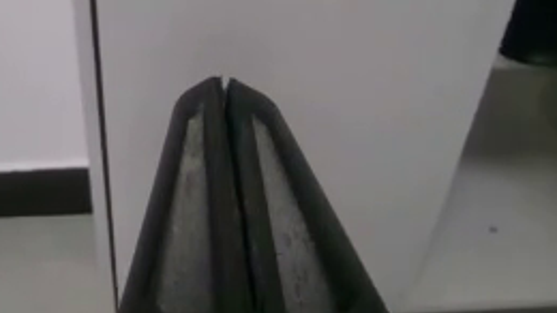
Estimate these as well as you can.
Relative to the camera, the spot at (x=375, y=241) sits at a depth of 22.4 in.
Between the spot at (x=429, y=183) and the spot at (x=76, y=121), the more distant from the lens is the spot at (x=76, y=121).
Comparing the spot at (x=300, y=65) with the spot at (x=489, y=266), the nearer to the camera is the spot at (x=300, y=65).
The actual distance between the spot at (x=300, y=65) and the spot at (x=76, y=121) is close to 16.3 in.
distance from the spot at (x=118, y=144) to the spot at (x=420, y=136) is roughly 8.0 in
